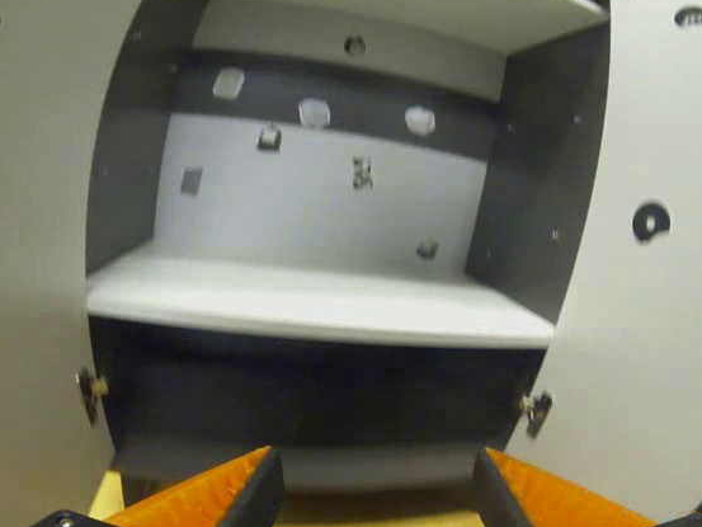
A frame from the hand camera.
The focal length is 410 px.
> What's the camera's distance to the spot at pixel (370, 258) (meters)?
around 0.610m
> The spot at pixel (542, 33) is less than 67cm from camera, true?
yes
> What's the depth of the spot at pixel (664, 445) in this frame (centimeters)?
around 20.4cm
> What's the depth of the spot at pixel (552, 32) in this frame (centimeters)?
around 41.8cm
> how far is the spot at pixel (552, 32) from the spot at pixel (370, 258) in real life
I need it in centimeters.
around 46.7cm
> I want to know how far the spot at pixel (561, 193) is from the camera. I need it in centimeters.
around 40.7cm
